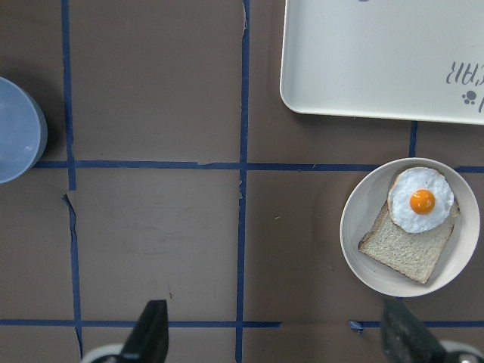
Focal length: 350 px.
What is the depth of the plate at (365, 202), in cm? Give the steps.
Actual size: about 19.8 cm
Edge pixels: (410, 158), (410, 296)
Size in the image = 296 - 158 = 138 px
Distance = focal length * actual size / size in the image = 350 * 19.8 / 138 = 50.2 cm
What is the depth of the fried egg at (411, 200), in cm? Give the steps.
Actual size: about 9.1 cm
Edge pixels: (388, 200), (453, 200)
Size in the image = 453 - 388 = 65 px
Distance = focal length * actual size / size in the image = 350 * 9.1 / 65 = 49.0 cm
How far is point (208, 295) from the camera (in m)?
0.518
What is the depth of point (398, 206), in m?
0.481
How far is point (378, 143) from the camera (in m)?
0.495
